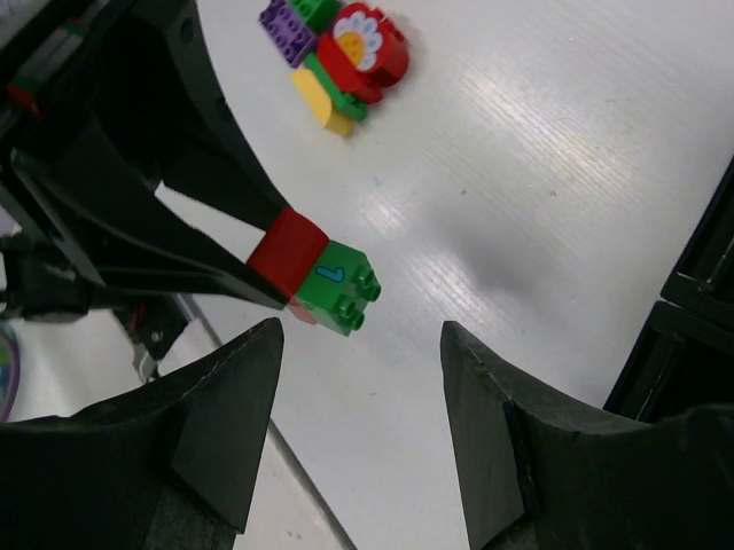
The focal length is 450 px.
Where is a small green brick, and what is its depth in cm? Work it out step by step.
Pixel: (340, 287)
Endpoints: (310, 269), (367, 304)
Size in pixels = √((367 - 310)² + (304 - 269)²) = 67 px
True size ≈ 3.0 cm
Distance from the camera = focal length · true size / size in pixels = 450 · 3.0 / 67 = 20.1 cm
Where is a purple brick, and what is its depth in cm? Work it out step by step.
Pixel: (294, 39)
Endpoints: (274, 41), (300, 20)
Size in pixels = √((300 - 274)² + (41 - 20)²) = 33 px
True size ≈ 2.8 cm
Distance from the camera = focal length · true size / size in pixels = 450 · 2.8 / 33 = 38.2 cm
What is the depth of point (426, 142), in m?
0.351
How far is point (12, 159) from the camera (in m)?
0.115
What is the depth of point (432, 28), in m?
0.347
